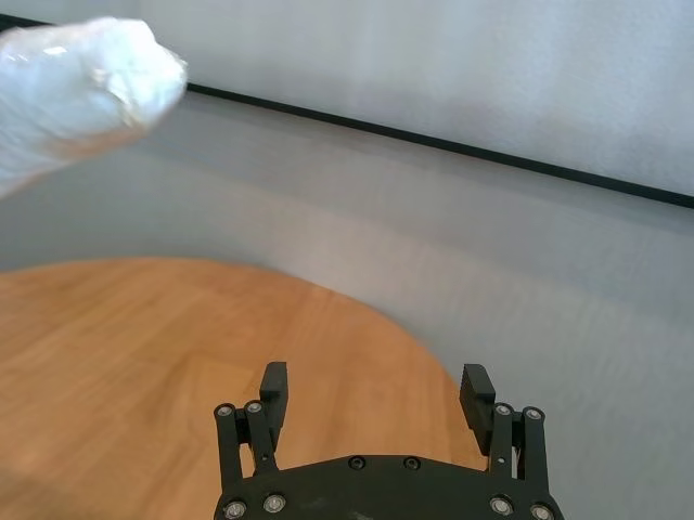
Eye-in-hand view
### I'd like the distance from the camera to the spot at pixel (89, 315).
46.8 cm

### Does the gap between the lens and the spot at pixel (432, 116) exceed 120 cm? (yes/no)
no

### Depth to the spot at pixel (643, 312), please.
48.6 cm

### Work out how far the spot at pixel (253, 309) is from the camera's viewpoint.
55.3 cm

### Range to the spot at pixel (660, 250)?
46.2 cm

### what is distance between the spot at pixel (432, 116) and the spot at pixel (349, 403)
33.9 cm

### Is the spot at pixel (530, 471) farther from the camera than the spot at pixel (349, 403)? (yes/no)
no

